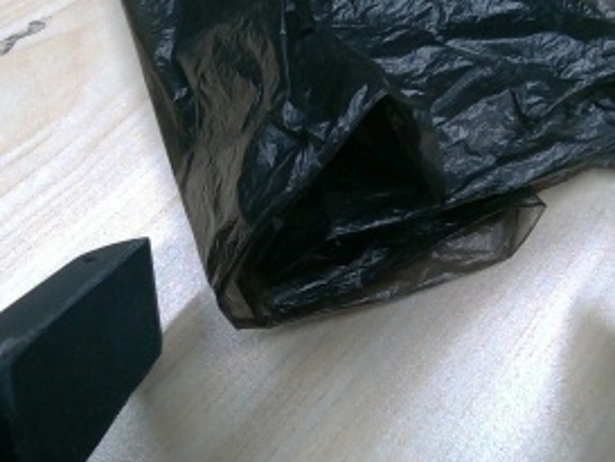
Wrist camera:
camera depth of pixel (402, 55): 9.1 centimetres
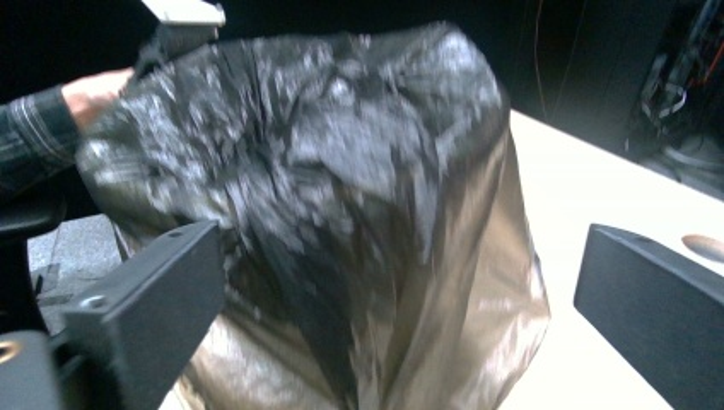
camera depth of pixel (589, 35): 135.0 centimetres
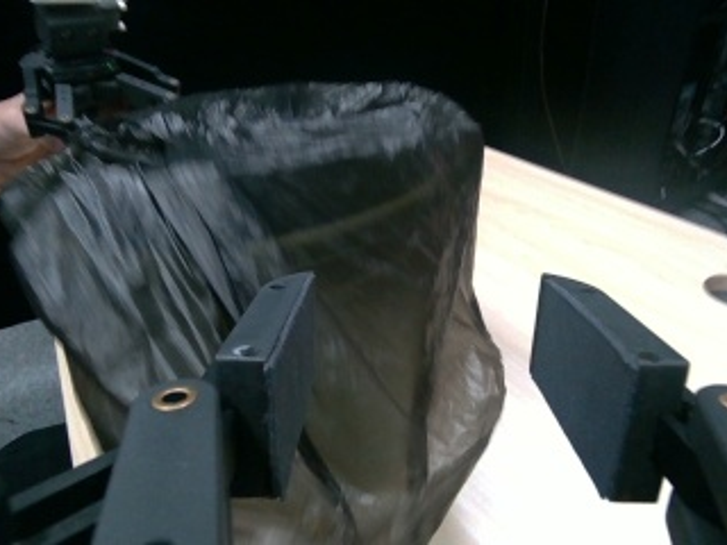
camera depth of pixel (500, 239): 52.4 centimetres
